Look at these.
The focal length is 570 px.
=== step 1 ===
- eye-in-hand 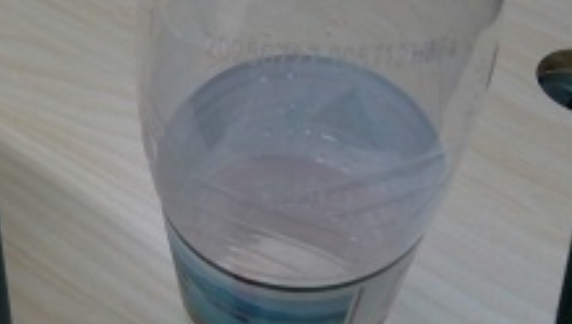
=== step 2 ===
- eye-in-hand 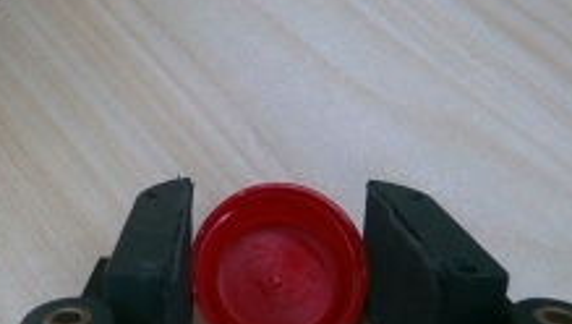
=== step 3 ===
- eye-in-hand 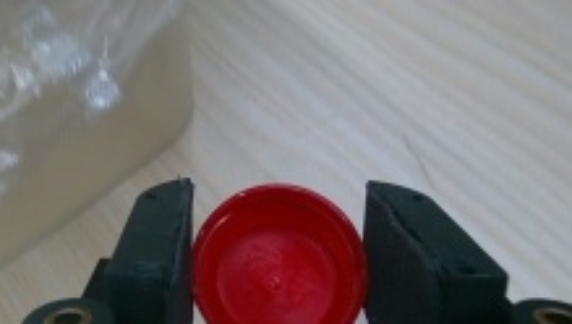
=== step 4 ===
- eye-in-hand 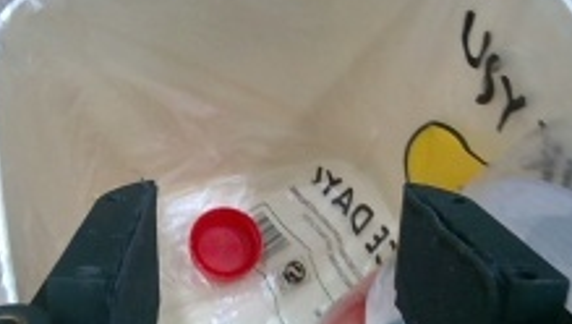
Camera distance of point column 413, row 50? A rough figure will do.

Looks like 22 centimetres.

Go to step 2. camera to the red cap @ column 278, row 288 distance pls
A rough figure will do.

The red cap @ column 278, row 288 sits about 9 centimetres away.

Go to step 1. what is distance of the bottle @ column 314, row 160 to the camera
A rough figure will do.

Looks like 10 centimetres.

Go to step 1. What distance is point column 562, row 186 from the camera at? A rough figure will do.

That's 28 centimetres.

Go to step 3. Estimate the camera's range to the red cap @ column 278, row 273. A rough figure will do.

About 9 centimetres from the camera.

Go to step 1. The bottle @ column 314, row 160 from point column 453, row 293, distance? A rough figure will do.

It's about 17 centimetres.

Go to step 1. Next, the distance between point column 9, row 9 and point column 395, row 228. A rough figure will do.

Estimated: 34 centimetres.

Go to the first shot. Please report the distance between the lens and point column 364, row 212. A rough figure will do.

About 10 centimetres.

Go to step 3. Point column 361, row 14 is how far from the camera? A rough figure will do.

The depth is 25 centimetres.

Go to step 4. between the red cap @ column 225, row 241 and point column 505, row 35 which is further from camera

The red cap @ column 225, row 241 is further.

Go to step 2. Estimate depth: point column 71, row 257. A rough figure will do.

It's roughly 11 centimetres from the lens.

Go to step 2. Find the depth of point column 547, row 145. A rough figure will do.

13 centimetres from the camera.

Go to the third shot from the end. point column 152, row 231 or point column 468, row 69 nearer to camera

Looks like point column 152, row 231.

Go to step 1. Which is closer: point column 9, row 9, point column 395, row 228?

point column 395, row 228

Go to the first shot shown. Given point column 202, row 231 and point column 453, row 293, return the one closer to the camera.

The nearer one is point column 202, row 231.

